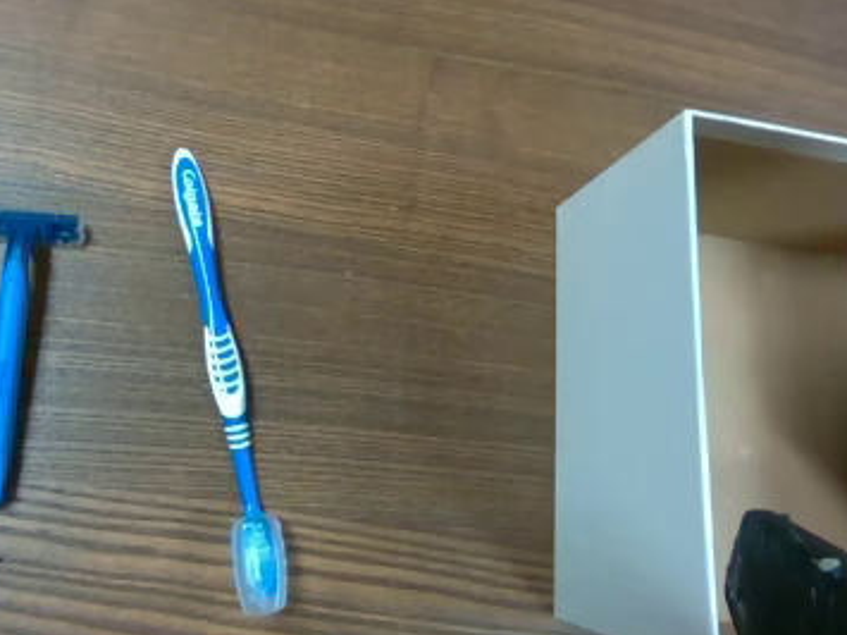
**After going 41 cm forward, am I still short of the blue razor at 29,227? Return a boolean.**
False

**What left-right shift would put the TCP in line with the blue toothbrush at 256,526?**
3.8 cm left

**How far does the hand have to reach forward to get level with the blue toothbrush at 256,526?**
14.7 cm

**how much further does the gripper need to advance to be level with the box at 733,407**
22.8 cm

**What lateral offset separates the blue razor at 29,227 from the gripper's fingertips?**
13.0 cm left

**Align with the box at 733,407: left or right?**
Right

